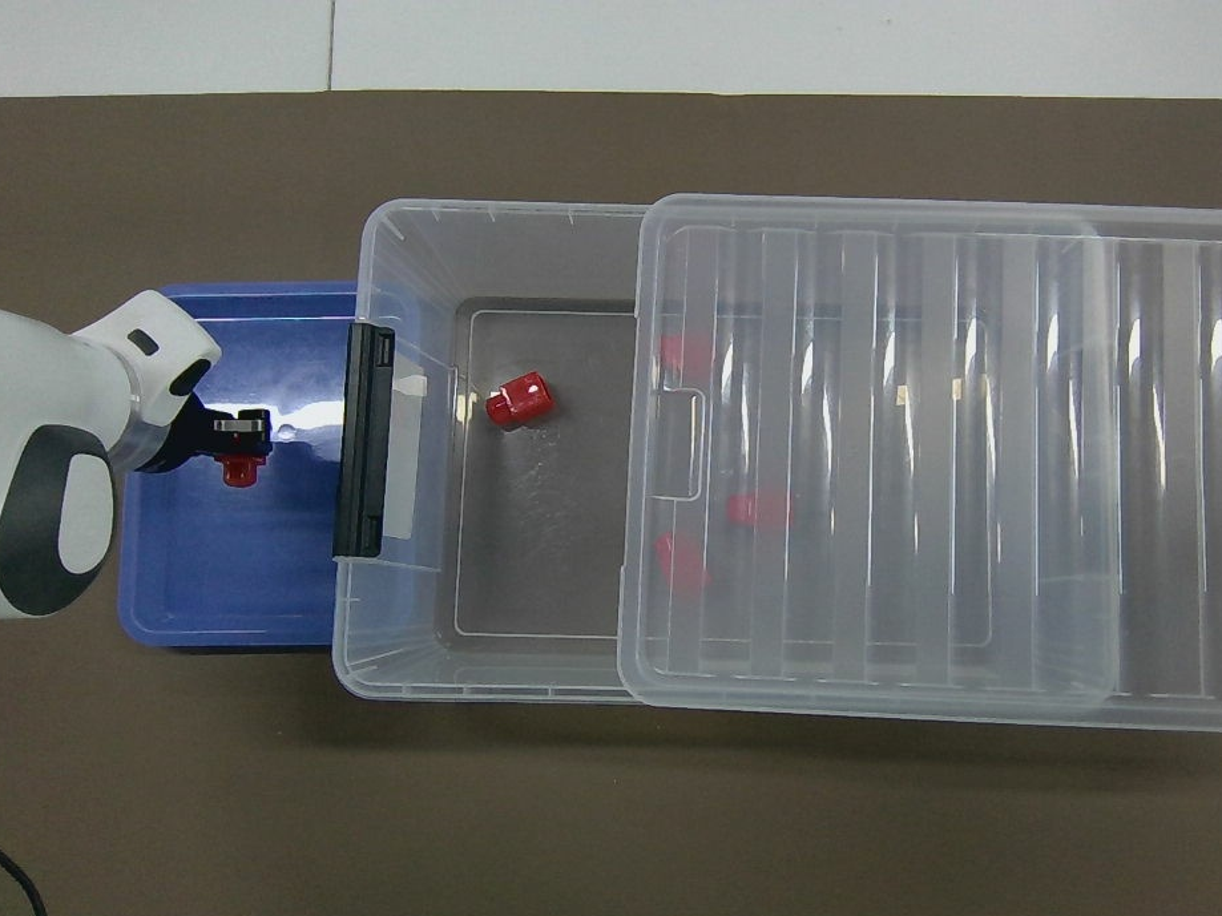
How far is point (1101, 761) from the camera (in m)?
0.829
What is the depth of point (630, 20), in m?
0.915
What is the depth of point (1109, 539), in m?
0.675
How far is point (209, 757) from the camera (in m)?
0.819
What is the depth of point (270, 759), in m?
0.817
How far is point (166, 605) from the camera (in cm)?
84.1
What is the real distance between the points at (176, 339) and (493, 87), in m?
0.437
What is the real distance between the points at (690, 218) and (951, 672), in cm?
39.3
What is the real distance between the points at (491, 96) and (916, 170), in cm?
42.3
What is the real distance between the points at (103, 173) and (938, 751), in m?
0.972
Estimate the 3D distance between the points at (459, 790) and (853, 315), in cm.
54.1
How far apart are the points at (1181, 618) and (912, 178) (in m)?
0.478
